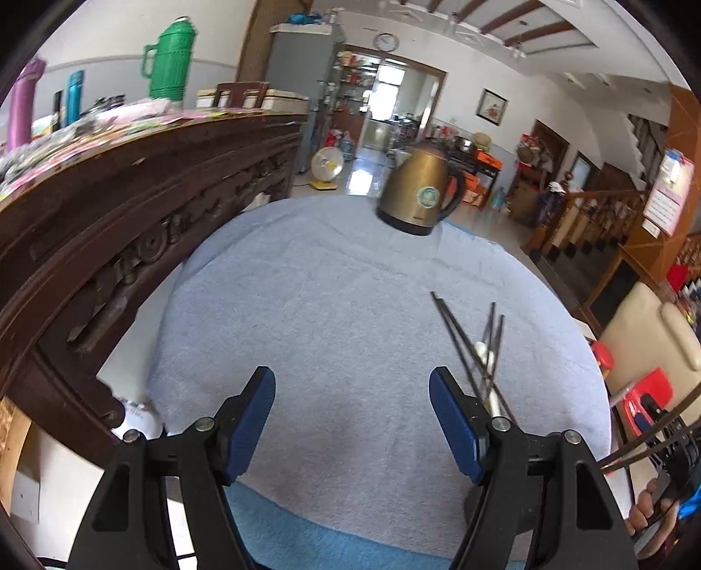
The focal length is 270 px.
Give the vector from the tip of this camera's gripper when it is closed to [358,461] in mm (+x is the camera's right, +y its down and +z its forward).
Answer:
(8, 110, 82)

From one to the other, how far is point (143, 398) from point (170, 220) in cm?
51.9

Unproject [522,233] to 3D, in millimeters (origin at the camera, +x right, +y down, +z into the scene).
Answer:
(2767, -1098, 3590)

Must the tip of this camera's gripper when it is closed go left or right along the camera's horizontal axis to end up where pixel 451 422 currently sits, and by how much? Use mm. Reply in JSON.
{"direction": "right", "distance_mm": 39}

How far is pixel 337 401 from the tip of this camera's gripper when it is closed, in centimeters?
14.3

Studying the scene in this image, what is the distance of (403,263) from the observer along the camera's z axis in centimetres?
49.8

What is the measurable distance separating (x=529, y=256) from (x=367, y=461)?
346.1cm

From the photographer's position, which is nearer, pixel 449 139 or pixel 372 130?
pixel 449 139

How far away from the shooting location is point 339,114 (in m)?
3.574

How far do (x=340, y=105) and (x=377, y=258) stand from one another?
14.200ft

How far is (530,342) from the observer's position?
414 millimetres

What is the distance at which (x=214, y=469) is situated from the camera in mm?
61

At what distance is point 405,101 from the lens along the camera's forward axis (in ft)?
11.751

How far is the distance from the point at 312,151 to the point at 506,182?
356.5cm

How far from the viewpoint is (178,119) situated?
275 mm

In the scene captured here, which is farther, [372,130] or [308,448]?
[372,130]

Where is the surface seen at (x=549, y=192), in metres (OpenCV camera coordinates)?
(2.289, -1.255, 2.282)

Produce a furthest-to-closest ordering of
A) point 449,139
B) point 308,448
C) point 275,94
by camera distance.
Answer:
point 449,139 > point 275,94 > point 308,448

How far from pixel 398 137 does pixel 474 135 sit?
135.4 centimetres

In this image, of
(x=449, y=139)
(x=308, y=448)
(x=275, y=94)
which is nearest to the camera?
(x=308, y=448)

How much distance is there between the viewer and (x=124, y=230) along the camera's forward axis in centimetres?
21.3

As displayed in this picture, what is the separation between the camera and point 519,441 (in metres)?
0.065

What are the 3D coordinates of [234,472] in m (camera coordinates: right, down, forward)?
(-0.036, 0.053, 0.065)

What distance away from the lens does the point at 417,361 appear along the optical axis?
1.063 ft

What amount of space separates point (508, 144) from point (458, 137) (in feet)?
4.424

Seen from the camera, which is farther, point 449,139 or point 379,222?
point 449,139

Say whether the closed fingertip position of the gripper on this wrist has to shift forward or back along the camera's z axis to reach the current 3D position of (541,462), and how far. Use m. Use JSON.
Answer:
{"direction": "back", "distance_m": 0.072}
